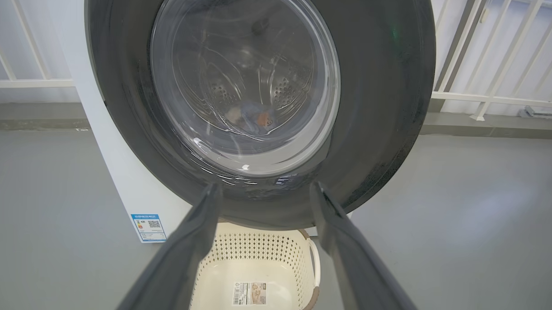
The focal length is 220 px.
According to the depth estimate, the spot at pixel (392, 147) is 0.257 meters from the camera.
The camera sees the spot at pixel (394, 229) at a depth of 0.673 meters.
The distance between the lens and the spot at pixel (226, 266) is 0.561 meters.
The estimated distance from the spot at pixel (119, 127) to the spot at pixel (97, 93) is 0.070 meters.
